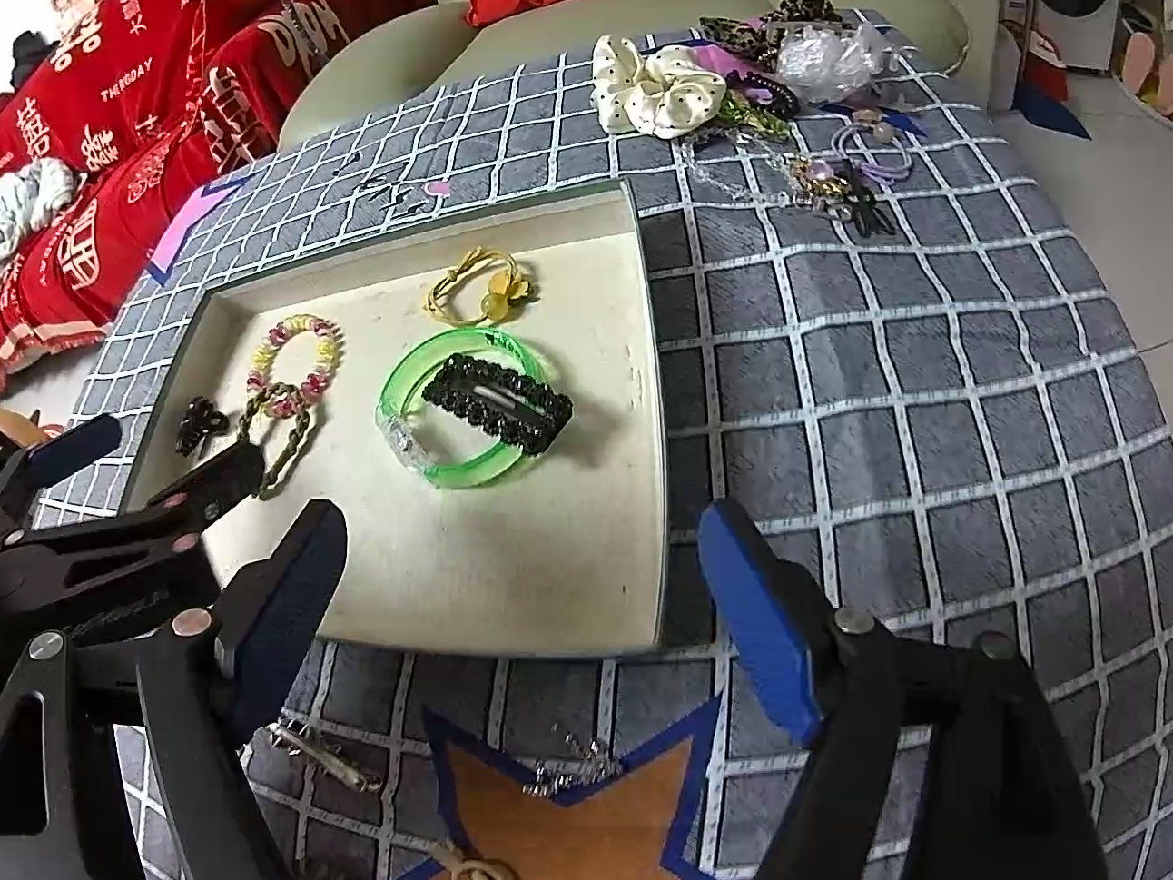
I'm about to grab the long black beaded hair clip at (492,396). How wide is it? -> 0.027 metres
i need the depth for the long black beaded hair clip at (492,396) -> 0.229 metres
Give the depth of the tray relative to the camera. -> 0.200 metres
